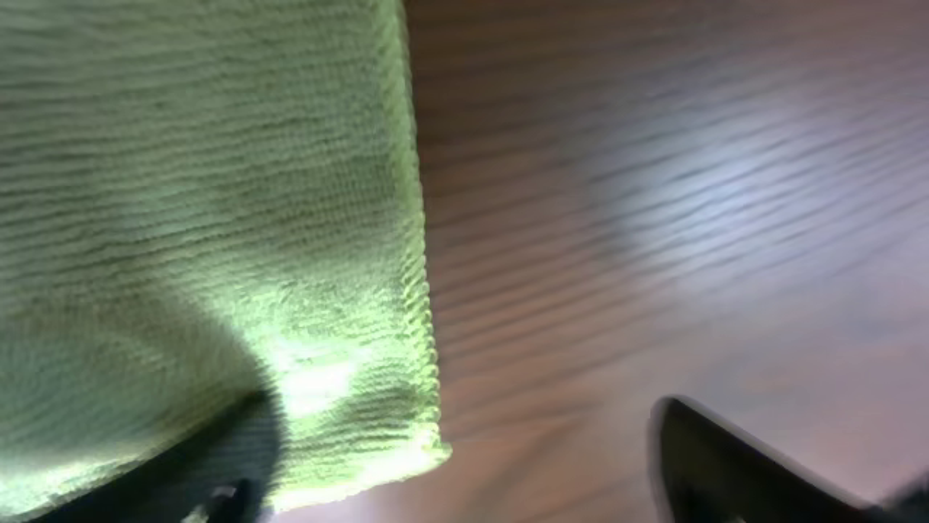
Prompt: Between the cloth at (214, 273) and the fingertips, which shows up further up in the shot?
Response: the cloth at (214, 273)

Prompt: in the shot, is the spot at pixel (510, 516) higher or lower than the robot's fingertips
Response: lower

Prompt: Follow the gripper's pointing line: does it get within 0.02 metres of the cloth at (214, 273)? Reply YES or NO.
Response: NO

